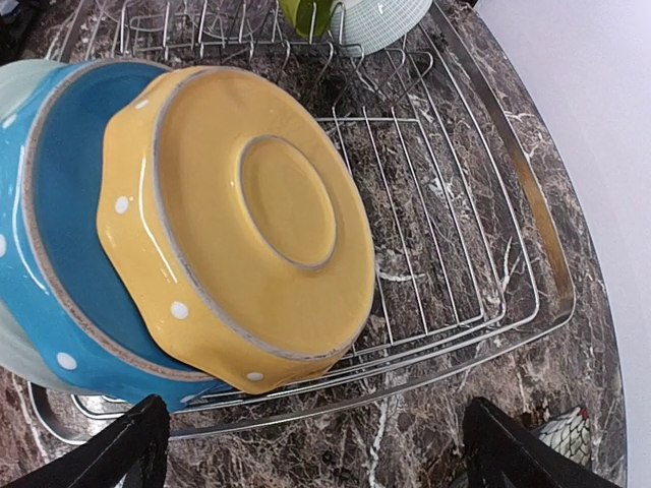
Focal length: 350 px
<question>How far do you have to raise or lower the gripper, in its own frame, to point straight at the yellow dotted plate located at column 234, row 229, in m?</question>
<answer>0.030m up</answer>
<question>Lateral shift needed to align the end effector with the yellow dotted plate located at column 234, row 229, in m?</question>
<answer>0.036m to the left</answer>
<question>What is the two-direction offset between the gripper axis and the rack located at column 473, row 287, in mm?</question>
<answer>145mm to the right, 77mm down</answer>
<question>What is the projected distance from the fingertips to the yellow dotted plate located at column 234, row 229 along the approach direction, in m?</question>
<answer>0.073m</answer>
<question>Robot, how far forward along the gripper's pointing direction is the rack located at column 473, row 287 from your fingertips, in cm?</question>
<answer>19.1cm</answer>
